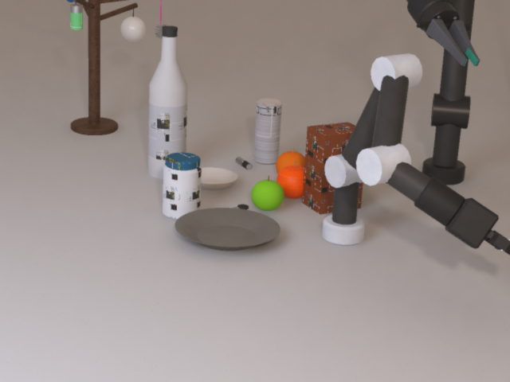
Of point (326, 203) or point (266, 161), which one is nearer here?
point (326, 203)

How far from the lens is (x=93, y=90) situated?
2.40 meters

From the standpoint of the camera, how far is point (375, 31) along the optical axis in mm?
3721

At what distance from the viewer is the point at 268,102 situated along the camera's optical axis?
2.23 meters

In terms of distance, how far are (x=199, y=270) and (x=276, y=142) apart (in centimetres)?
58.2

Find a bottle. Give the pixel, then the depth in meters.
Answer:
(166, 106), 2.095 meters

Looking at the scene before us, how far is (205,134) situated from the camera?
2449mm

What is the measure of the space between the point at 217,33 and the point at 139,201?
1.63 metres

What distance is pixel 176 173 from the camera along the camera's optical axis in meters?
1.90

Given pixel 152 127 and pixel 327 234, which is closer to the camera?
pixel 327 234

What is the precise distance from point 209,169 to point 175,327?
667 mm

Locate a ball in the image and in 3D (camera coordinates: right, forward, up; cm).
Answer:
[133, 29], at (-27.6, 242.4, 36.8)

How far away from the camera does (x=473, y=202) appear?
1.54 meters

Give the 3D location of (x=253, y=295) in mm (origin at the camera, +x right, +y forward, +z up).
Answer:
(-2, 1653, -162)

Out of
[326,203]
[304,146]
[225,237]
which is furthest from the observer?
[304,146]

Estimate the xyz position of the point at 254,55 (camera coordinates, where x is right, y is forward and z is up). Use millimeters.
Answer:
(-1, 3265, 416)

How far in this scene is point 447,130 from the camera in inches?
85.61

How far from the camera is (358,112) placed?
8.850 feet

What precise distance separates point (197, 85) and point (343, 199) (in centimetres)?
111.7
